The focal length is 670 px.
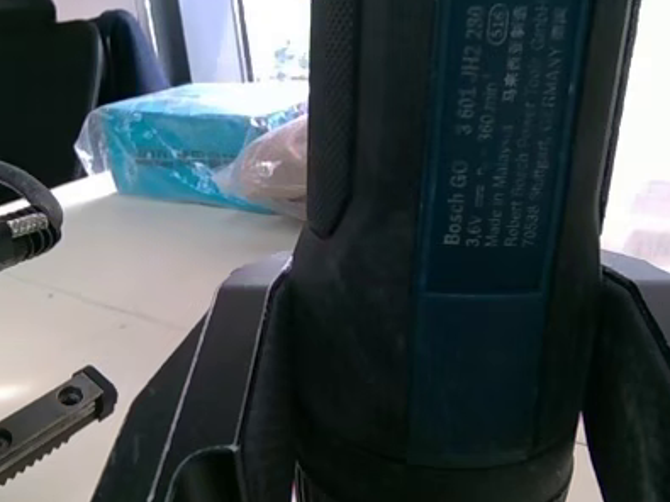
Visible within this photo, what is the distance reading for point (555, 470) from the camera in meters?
0.078

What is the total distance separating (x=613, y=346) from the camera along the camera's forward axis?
0.074 m

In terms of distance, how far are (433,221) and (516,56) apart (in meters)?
0.017

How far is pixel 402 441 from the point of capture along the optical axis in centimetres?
7.5

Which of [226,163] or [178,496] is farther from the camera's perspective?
[226,163]

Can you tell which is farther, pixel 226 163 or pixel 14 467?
pixel 226 163

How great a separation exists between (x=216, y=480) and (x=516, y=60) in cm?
4.7

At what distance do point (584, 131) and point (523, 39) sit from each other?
0.011 metres

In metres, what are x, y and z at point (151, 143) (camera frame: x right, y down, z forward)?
(-0.170, -0.100, 0.622)

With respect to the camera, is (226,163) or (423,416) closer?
(423,416)

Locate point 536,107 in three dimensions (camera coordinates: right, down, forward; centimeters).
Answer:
(1.9, -1.4, 6.2)

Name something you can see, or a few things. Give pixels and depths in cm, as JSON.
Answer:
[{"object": "electric screwdriver", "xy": [482, 178], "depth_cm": 6.4}]

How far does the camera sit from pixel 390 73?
0.063 m

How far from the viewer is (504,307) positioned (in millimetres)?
69

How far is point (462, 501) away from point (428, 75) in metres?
0.048

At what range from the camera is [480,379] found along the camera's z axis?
72 mm

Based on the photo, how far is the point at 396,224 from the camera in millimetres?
67

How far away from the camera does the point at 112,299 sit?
0.433 metres
